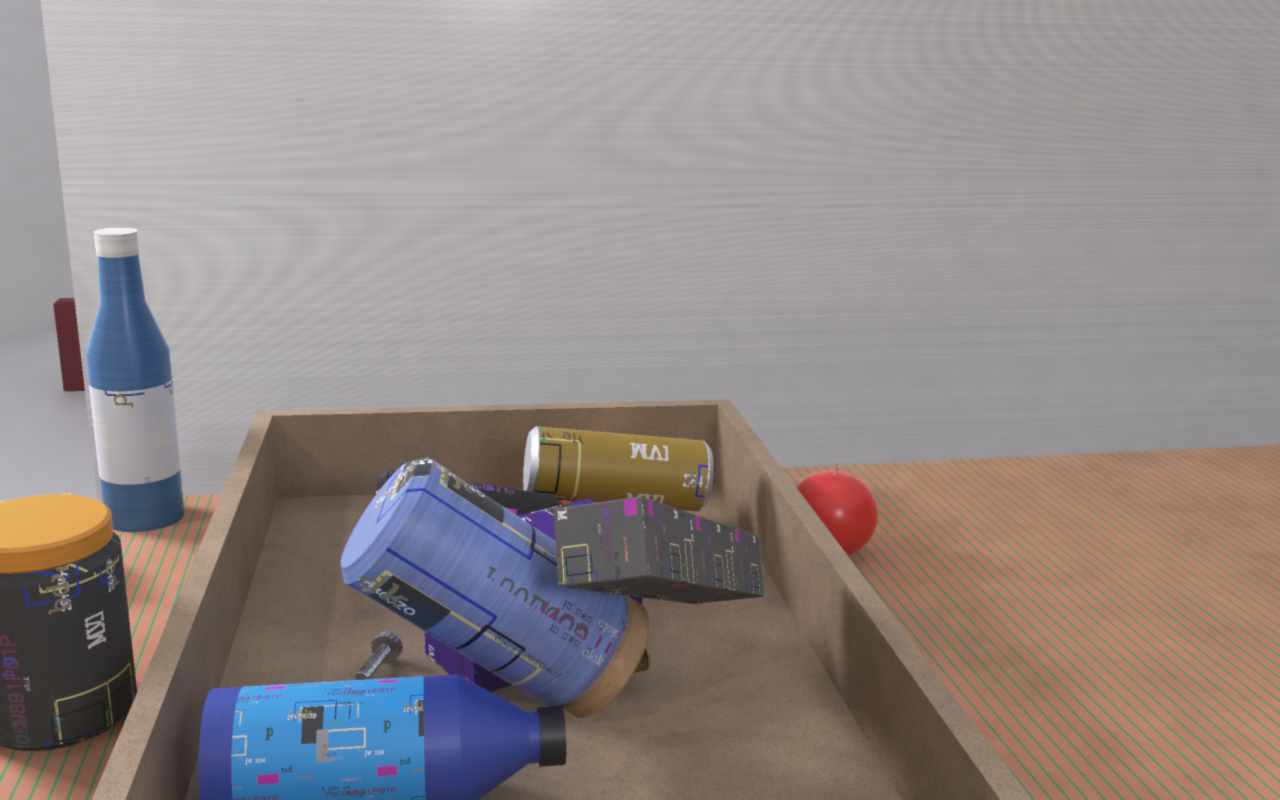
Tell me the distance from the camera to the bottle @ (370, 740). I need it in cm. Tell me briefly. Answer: It's roughly 59.9 cm from the lens.
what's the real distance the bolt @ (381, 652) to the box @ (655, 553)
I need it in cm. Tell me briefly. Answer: 25.9 cm or so.
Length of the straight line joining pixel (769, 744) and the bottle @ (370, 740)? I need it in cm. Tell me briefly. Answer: That's roughly 23.1 cm.
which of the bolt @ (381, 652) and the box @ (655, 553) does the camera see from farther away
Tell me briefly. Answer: I think the bolt.
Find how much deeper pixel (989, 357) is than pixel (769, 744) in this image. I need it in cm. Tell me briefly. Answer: It's 84.2 cm farther away.
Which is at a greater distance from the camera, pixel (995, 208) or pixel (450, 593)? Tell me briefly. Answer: That's pixel (995, 208).
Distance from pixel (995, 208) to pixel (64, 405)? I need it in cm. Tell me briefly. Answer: About 273.7 cm.
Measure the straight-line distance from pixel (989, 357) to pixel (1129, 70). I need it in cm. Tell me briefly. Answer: Roughly 37.5 cm in a straight line.
